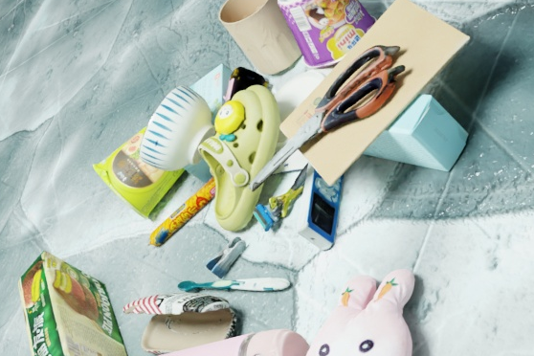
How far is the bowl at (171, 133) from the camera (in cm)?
115.7
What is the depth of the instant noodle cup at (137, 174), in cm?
128.2
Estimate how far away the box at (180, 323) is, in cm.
105.7
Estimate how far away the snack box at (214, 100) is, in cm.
125.7
